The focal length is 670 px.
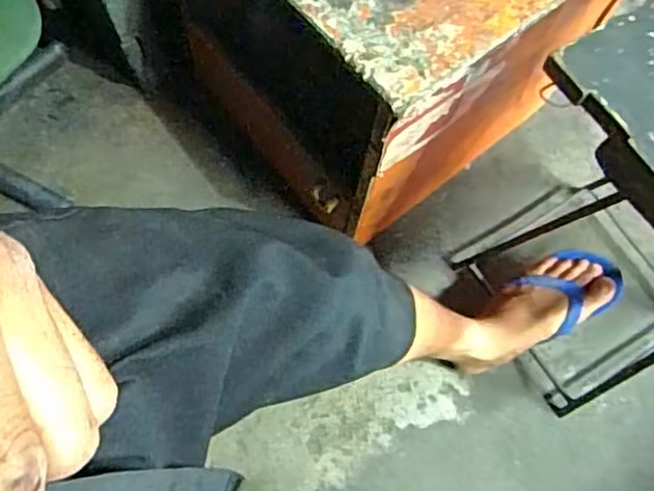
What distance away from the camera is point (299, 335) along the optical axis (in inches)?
20.79

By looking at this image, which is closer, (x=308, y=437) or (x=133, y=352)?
(x=133, y=352)

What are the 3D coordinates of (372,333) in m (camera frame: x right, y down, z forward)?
(0.042, 0.083, 0.668)

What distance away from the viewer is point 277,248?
51.2cm

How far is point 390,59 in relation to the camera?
2.068ft

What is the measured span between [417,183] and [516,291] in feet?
0.674

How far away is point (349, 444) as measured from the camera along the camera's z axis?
3.285 ft

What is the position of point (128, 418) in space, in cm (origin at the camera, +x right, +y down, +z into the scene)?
(-12.5, 10.5, 41.9)

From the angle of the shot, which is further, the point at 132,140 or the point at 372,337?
the point at 132,140

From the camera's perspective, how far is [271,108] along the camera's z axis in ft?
3.546

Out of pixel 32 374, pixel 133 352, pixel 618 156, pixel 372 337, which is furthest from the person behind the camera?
pixel 372 337

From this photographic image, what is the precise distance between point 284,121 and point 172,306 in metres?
0.693

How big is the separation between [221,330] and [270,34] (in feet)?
2.154

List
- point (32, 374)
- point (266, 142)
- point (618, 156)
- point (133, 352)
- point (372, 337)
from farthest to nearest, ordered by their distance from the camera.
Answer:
point (266, 142) > point (372, 337) > point (618, 156) > point (133, 352) > point (32, 374)

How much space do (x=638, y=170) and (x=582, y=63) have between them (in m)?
0.107

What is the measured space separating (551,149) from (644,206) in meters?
0.563

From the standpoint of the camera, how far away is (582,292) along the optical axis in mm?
968

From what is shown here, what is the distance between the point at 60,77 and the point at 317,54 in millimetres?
498

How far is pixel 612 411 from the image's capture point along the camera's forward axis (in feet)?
3.407

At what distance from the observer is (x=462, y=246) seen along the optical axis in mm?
1101

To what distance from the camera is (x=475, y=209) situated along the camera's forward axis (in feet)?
3.727

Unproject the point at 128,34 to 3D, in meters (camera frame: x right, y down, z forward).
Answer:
(-0.306, -0.324, 0.974)

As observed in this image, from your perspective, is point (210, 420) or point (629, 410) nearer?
point (210, 420)
